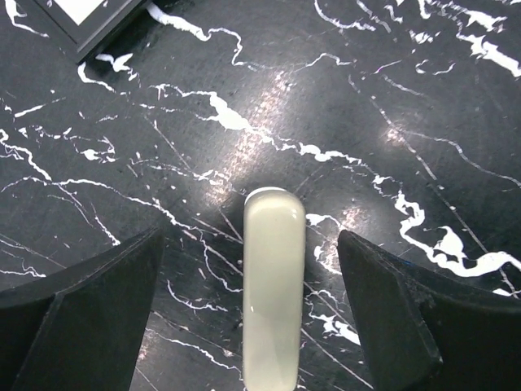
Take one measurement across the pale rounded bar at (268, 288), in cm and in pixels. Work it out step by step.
True size: about 2.7 cm
Endpoints: (243, 288), (303, 289)
Size in the image = sqrt((303 - 243)^2 + (289 - 288)^2) = 60 px
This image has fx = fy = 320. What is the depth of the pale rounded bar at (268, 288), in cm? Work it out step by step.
Distance = focal length * true size / size in the image = 320 * 2.7 / 60 = 14.4 cm
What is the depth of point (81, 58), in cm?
16.7
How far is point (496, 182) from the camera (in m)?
0.193
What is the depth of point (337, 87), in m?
0.189
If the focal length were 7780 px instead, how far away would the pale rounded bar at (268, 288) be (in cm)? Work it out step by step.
Distance = focal length * true size / size in the image = 7780 * 2.7 / 60 = 350.1 cm
